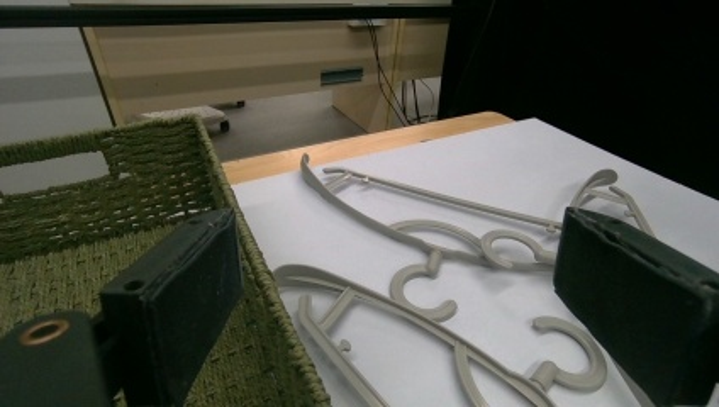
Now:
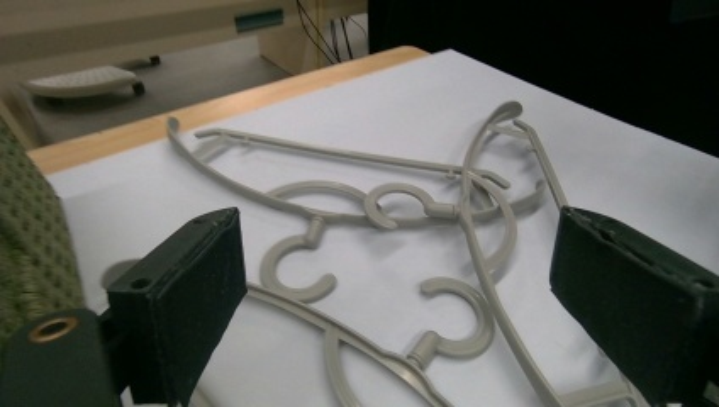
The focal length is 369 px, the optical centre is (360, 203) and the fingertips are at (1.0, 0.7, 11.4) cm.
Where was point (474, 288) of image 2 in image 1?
[584, 332]
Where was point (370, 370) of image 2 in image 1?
[497, 386]
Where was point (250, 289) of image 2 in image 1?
[385, 303]
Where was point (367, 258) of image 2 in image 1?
[482, 291]
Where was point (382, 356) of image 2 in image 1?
[507, 376]
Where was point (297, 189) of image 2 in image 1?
[414, 225]
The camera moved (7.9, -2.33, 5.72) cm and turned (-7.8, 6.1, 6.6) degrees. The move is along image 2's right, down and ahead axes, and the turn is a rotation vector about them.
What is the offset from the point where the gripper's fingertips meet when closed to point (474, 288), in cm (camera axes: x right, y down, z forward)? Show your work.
Match in image 1: (584, 332)
Lens distortion: small
Without the rotation = (584, 332) rotated by (7.8, -6.1, -6.6) degrees = (537, 251)
Disparity in x = 537 - 474 = 63 px
Pixels from centre = 537 - 360 = 177 px
Depth = (focal length * move right - pixels from centre * move ahead) / disparity = (369 * 7.9 - 177 * 5.72) / 63 = (2915.1 - 1012.44) / 63 = 1902.66 / 63 = 30.2 cm
Right of the camera = (x - centre x) * depth / focal length = (474 - 360) * 30.2 / 369 = 9.3 cm
Down from the camera = (y - centre y) * depth / focal length = (288 - 203) * 30.2 / 369 = 7.0 cm
Offset = (right, down, depth) - fingertips = (9.3, 7.0, 30.2) - (1.0, 0.7, 11.4) = (8.3, 6.3, 18.8) cm
Between the fingers? no
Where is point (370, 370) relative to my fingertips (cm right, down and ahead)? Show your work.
Match in image 1: (497, 386)
Lens distortion: small
Without the rotation = (497, 386) rotated by (7.8, -6.1, -6.6) degrees = (464, 309)
Disparity in x = 464 - 370 = 94 px
Pixels from centre = 464 - 360 = 104 px
Depth = (focal length * move right - pixels from centre * move ahead) / disparity = (369 * 7.9 - 104 * 5.72) / 94 = (2915.1 - 594.88) / 94 = 2320.22 / 94 = 24.7 cm
Right of the camera = (x - centre x) * depth / focal length = (370 - 360) * 24.7 / 369 = 0.7 cm
Down from the camera = (y - centre y) * depth / focal length = (370 - 203) * 24.7 / 369 = 11.2 cm
Offset = (right, down, depth) - fingertips = (0.7, 11.2, 24.7) - (1.0, 0.7, 11.4) = (-0.3, 10.5, 13.3) cm
Between the fingers? no
